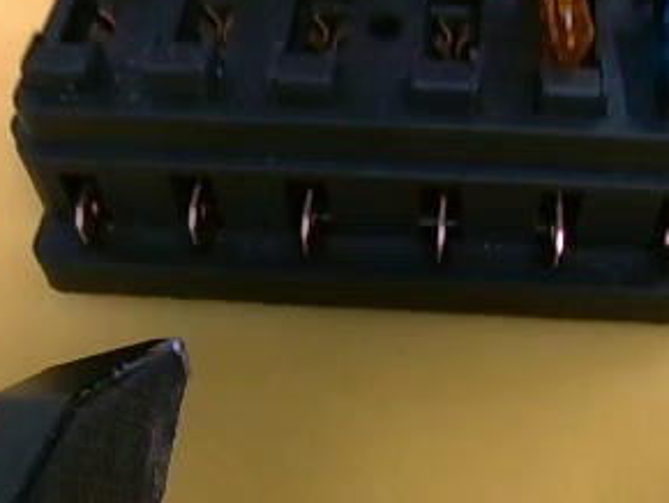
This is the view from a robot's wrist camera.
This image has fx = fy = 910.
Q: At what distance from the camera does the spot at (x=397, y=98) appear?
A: about 11.0 cm
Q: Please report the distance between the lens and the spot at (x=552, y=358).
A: about 11.9 cm
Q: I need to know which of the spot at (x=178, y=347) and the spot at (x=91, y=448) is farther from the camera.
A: the spot at (x=178, y=347)
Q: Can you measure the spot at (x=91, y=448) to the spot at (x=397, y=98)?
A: about 5.6 cm
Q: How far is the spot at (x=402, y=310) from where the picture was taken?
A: about 12.4 cm
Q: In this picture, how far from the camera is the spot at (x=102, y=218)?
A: about 12.5 cm
